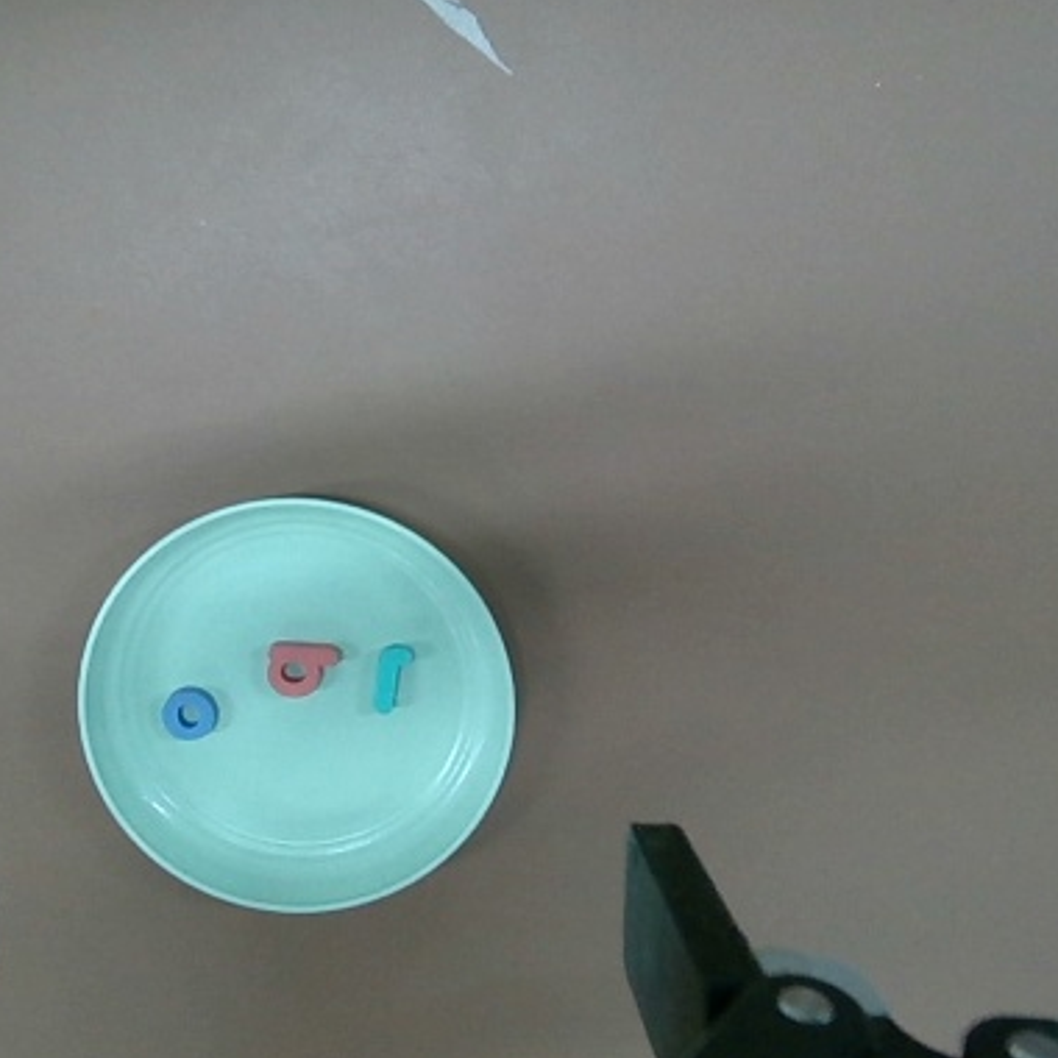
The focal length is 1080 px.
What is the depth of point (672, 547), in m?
0.503
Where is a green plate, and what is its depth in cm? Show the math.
Location: (318, 803)
Opposite edges: (79, 705), (513, 705)
Apparent span = 513 - 79 = 434 px
True span ≈ 19.9 cm
Distance = focal length × true span / apparent span = 1080 × 19.9 / 434 = 49.5 cm
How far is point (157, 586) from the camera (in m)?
0.499
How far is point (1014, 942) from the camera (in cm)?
52.9
